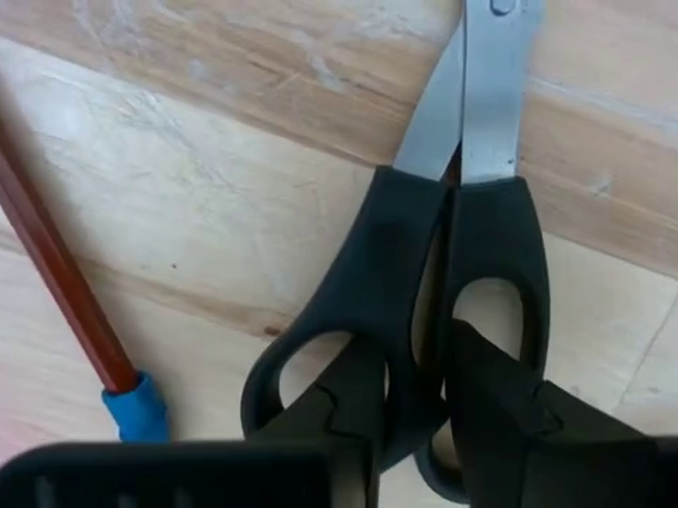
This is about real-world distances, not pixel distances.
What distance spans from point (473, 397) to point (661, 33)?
7.0 centimetres

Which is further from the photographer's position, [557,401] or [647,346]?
[647,346]

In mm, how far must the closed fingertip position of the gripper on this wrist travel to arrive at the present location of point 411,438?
26

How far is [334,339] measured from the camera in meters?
0.10

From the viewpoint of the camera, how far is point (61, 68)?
8.6 centimetres

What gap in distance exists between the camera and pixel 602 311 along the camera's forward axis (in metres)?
0.09

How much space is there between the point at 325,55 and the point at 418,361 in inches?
2.37

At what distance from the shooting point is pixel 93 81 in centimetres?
8.6

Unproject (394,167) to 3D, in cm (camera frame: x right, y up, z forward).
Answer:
(1.0, 1.6, 8.3)

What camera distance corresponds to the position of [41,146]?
0.294 feet

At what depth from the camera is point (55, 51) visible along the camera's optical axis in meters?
0.09

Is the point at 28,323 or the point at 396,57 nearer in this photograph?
the point at 396,57

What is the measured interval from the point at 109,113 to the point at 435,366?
0.259ft

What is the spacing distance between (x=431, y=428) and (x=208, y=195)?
63 millimetres

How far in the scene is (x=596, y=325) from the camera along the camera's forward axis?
89 millimetres

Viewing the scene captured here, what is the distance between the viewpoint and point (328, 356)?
0.10m

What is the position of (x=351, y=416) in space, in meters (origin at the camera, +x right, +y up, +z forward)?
(0.002, -0.023, 0.063)

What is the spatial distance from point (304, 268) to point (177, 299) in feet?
0.09

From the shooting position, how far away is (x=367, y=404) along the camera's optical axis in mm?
68

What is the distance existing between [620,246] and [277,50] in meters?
0.07

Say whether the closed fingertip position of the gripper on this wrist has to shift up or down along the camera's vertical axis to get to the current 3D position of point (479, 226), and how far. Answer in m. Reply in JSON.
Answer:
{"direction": "up", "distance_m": 0.025}

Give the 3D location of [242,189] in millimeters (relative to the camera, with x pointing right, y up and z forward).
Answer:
(-18, 12, 89)

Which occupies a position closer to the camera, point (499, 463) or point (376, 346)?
point (499, 463)

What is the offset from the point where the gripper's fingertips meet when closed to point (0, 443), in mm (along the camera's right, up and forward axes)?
(-95, -24, 1)

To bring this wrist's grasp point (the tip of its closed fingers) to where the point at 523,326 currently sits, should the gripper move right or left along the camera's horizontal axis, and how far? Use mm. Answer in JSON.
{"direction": "right", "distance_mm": 20}
